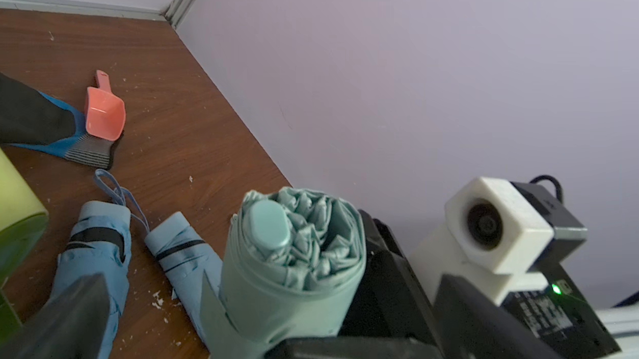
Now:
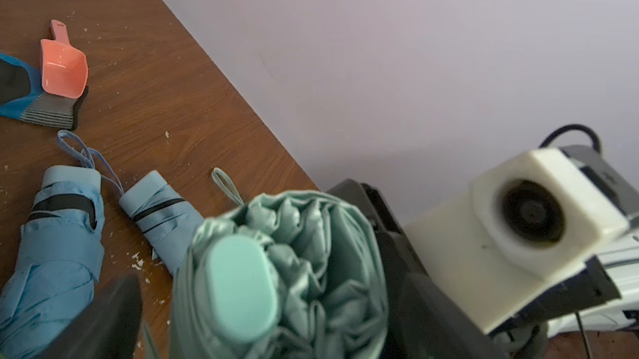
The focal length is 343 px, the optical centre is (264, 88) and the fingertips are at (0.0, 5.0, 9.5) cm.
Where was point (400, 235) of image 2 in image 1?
[401, 258]
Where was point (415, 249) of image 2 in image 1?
[414, 271]
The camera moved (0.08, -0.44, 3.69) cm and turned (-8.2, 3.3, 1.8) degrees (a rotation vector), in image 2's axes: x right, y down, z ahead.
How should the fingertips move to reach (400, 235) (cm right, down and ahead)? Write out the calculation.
Match in image 1: (401, 258)
Lens distortion: small, but non-square pixels can throw off triangulation
Depth by eye ≈ 16.6 cm
Right of the camera ≈ 6.6 cm
Down from the camera ≈ 6.6 cm
Offset = (right, down, depth) - fingertips = (6.6, 6.6, 16.6) - (0.0, 5.0, 9.5) = (6.6, 1.6, 7.1) cm
Would closing now pinch that exact spot? no
